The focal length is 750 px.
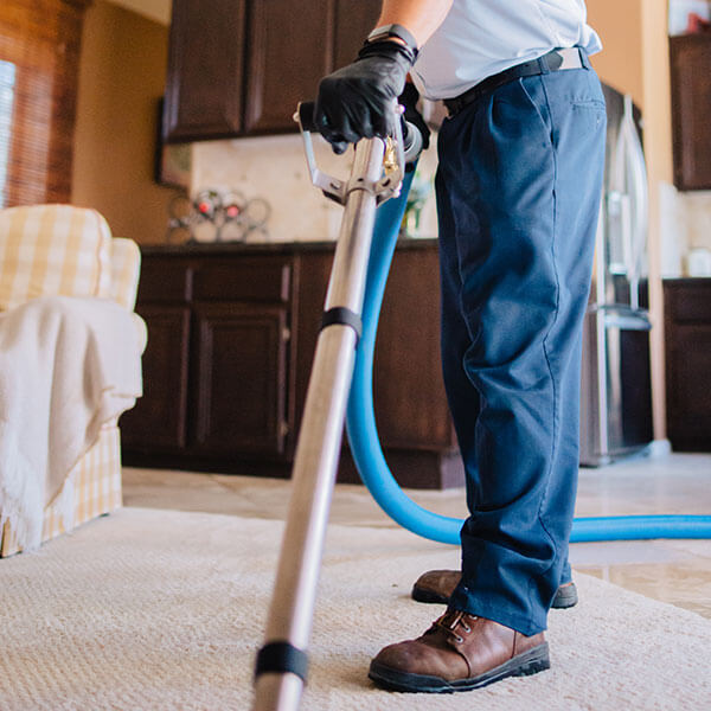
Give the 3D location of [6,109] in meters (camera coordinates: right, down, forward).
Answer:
(-2.35, -1.65, 5.07)

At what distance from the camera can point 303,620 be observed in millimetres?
546

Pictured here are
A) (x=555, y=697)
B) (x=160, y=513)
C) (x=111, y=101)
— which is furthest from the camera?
(x=111, y=101)

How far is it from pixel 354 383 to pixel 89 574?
2.10 ft

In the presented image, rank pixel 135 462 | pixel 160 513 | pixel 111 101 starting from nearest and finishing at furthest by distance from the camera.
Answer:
1. pixel 160 513
2. pixel 135 462
3. pixel 111 101

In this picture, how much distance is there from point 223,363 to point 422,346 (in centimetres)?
89

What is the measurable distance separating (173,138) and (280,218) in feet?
2.27

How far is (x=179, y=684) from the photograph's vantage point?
92 cm

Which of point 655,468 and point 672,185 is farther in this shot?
point 672,185

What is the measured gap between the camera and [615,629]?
115 cm

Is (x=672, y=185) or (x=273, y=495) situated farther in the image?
(x=672, y=185)

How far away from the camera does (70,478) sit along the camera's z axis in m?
1.82

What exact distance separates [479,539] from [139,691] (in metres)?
0.45

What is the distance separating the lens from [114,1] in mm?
5707

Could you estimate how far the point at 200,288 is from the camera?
328cm

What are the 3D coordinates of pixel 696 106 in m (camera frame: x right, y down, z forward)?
(2.08, -1.53, 4.62)

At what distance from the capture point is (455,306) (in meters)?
1.23

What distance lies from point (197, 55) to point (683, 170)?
2962 millimetres

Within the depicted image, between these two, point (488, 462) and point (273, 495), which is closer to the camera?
point (488, 462)

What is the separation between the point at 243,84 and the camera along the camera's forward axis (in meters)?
3.80

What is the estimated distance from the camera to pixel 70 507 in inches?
72.4

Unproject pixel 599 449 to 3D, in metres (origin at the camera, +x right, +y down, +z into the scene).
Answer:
(1.13, 0.44, 3.50)

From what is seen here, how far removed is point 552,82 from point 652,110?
380 centimetres
